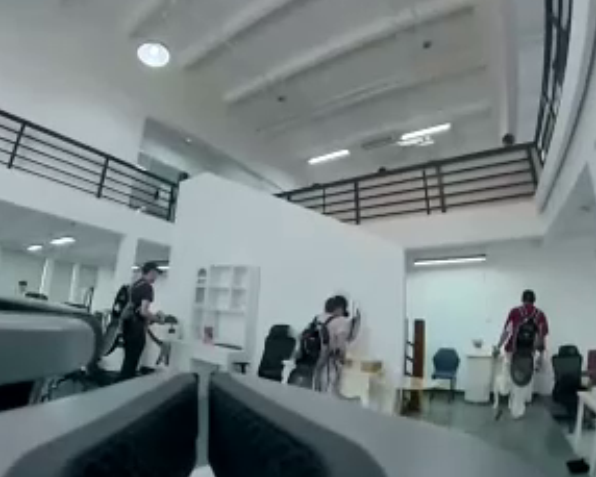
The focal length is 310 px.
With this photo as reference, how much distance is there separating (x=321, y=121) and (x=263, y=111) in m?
1.383

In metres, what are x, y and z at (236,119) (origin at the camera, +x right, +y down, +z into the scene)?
(-1.354, -2.796, 6.977)

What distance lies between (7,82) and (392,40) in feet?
21.484

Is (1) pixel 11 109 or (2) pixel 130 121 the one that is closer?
(1) pixel 11 109

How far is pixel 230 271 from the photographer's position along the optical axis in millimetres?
4547

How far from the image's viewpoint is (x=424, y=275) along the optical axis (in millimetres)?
5564

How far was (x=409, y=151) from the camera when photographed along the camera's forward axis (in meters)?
7.417

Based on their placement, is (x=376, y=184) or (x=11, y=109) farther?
(x=376, y=184)

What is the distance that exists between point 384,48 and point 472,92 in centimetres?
226.2

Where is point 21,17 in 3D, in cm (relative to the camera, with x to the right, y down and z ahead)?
(-424.8, -370.5, 311.8)

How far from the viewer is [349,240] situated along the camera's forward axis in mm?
3878

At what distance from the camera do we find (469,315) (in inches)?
200.54

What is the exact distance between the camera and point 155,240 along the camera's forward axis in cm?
509.5

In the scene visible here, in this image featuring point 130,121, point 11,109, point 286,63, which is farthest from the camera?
point 286,63

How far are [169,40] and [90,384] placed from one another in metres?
6.156

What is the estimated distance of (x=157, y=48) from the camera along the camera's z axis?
4.186 metres

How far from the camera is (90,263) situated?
17.995ft

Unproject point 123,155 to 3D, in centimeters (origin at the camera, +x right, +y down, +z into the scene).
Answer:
(-297.7, -147.7, 477.6)

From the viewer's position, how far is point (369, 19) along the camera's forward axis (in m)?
4.917

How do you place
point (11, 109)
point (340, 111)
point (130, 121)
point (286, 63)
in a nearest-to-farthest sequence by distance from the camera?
point (11, 109)
point (130, 121)
point (286, 63)
point (340, 111)

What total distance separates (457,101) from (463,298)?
416.7 cm

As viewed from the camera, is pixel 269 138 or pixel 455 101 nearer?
pixel 455 101

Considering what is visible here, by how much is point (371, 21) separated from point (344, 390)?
5.631 metres
